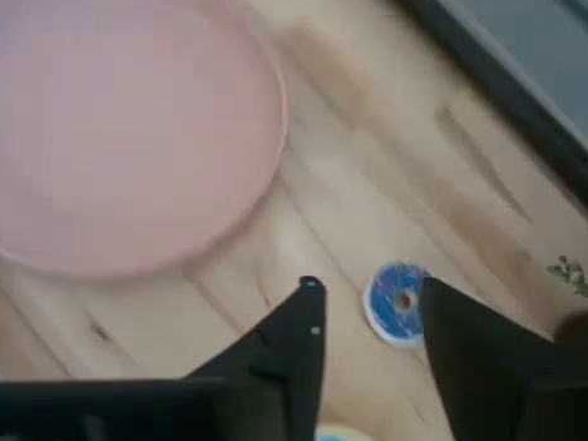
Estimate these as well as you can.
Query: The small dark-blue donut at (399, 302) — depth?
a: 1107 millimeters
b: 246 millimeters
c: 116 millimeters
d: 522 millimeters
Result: b
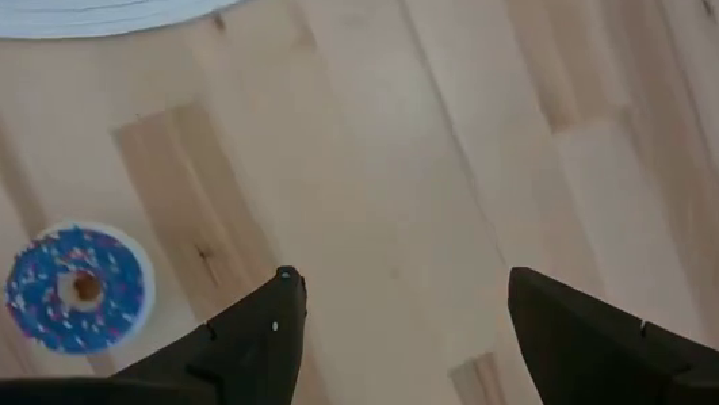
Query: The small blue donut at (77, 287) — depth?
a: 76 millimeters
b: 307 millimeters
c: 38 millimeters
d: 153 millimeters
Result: d
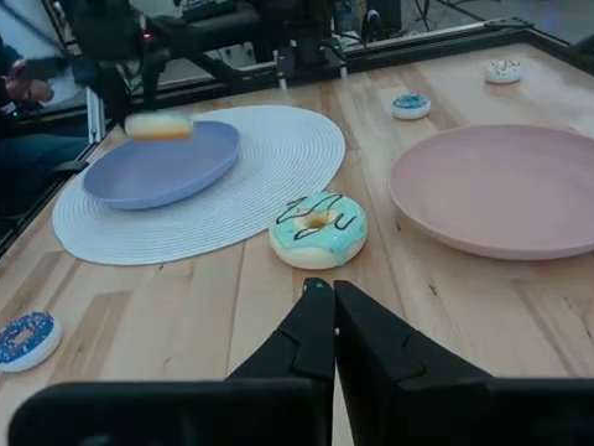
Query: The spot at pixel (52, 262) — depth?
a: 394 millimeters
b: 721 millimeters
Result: a
